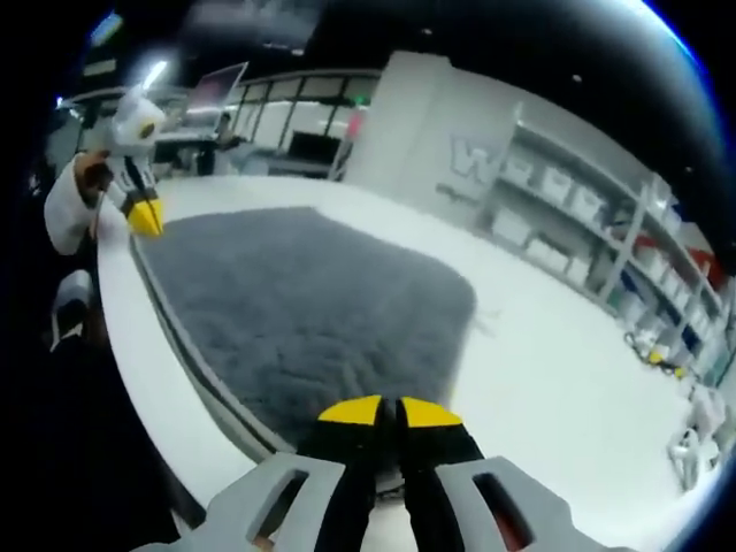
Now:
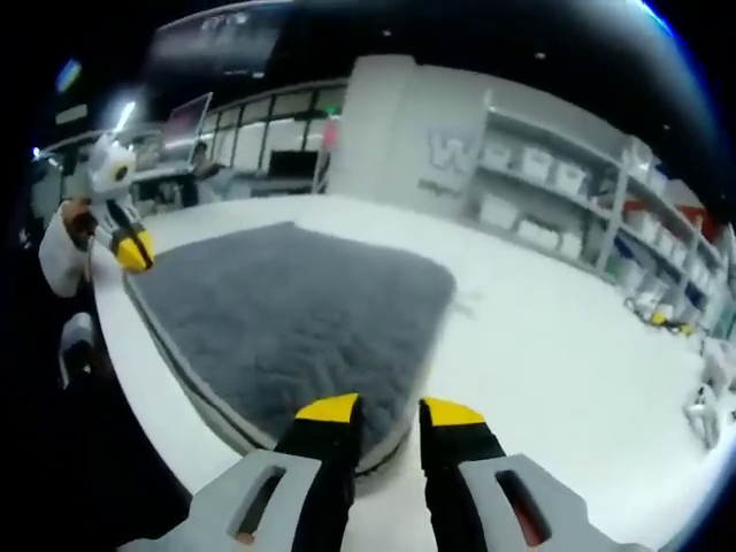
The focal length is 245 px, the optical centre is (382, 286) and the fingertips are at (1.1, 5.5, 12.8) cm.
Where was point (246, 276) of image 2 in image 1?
[266, 259]
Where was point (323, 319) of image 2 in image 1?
[346, 318]
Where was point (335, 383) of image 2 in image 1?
[363, 391]
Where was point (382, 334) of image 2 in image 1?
[405, 343]
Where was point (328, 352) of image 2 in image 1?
[353, 356]
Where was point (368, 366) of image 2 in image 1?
[395, 376]
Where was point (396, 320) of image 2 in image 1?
[418, 330]
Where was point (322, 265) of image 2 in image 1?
[341, 258]
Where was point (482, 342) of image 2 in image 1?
[498, 362]
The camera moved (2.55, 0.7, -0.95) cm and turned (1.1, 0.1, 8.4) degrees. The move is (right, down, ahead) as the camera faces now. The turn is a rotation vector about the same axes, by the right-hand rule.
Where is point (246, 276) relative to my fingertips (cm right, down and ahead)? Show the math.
Same point in image 1: (266, 259)
Lens distortion: too large to triangulate
Estimated depth ~ 24.5 cm
Right of the camera ~ -15.3 cm
Down from the camera ~ -1.1 cm
Offset = (right, down, depth) - fingertips = (-15.3, -1.1, 24.5) - (1.1, 5.5, 12.8) = (-16.4, -6.6, 11.7) cm
If I closed now, would that point be between the fingertips? no
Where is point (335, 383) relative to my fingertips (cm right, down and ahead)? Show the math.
Same point in image 1: (363, 391)
Lens distortion: too large to triangulate
Estimated depth ~ 13.8 cm
Right of the camera ~ -2.9 cm
Down from the camera ~ 5.9 cm
Offset = (right, down, depth) - fingertips = (-2.9, 5.9, 13.8) - (1.1, 5.5, 12.8) = (-4.0, 0.4, 1.0) cm
If I closed now, would that point be between the fingertips? maybe
